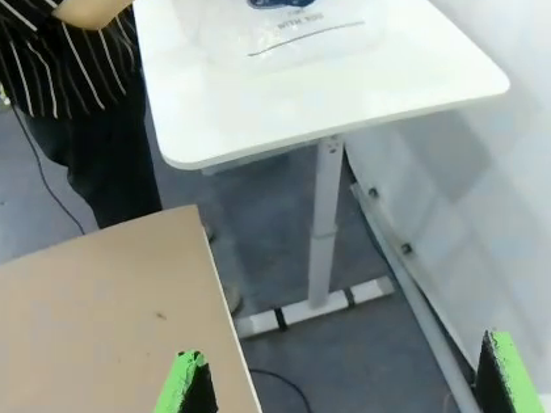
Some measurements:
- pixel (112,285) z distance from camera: 59.0 cm.
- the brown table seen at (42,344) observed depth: 53.8 cm.
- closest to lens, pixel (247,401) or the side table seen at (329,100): Pixel (247,401).
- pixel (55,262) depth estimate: 62.2 cm.
